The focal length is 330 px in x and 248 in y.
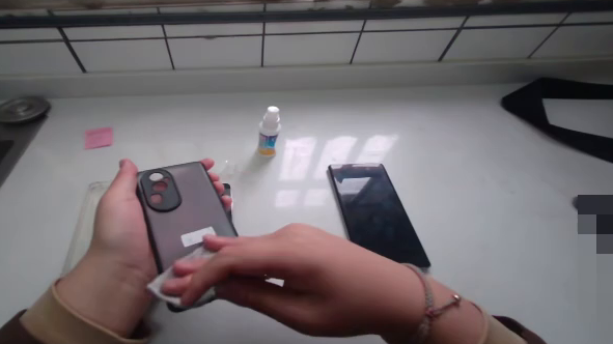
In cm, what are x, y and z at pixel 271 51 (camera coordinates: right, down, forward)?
(-5.2, -25.4, 49.4)

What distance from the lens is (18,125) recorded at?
1.518ft

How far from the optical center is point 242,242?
24.3cm

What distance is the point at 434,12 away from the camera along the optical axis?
47.7 centimetres

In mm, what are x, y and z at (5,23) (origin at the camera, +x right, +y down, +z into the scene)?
(-422, -271, 350)

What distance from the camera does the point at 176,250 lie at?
0.933 feet

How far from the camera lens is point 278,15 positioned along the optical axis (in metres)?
0.432

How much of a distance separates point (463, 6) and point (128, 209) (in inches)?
22.03

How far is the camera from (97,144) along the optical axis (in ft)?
1.496

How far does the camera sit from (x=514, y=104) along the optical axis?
1.950ft

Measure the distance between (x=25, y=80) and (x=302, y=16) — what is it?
482 mm

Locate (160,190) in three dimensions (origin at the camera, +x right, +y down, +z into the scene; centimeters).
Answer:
(-14.1, 2.6, 31.3)

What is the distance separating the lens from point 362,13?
454 mm

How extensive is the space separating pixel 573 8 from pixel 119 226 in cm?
70.8

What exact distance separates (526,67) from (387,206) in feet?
1.483

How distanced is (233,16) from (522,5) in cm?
41.6

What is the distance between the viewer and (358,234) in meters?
0.413
